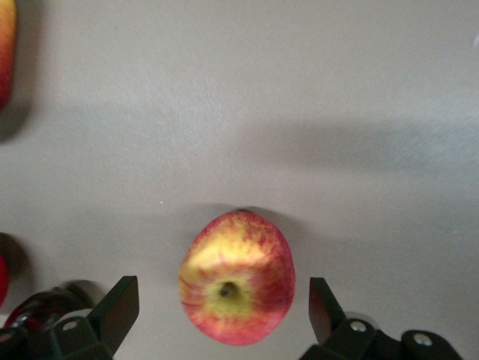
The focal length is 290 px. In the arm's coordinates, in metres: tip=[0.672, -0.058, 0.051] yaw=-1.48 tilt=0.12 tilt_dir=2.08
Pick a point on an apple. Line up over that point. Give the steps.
Apple: at (236, 277)
Where the gripper would land: (223, 293)
Gap right in the picture ≈ 0.008 m
Gap up in the picture ≈ 0.013 m
Picture right, in the arm's axes = (cos(yaw), sin(yaw)) = (cos(-1.48), sin(-1.48)) = (0.091, -0.996)
Picture up, in the arm's axes = (-sin(yaw), cos(yaw)) = (0.996, 0.091)
Move = gap right * picture right + gap up * picture up = 0.008 * (0.091, -0.996) + 0.013 * (0.996, 0.091) = (0.014, -0.007) m
New position = tip + move = (0.672, -0.058) + (0.014, -0.007) = (0.686, -0.065) m
Distance to move = sqrt(0.014^2 + (-0.007)^2) = 0.016 m
Lined up before the move (within 0.02 m)? 0.016 < 0.02, so yes
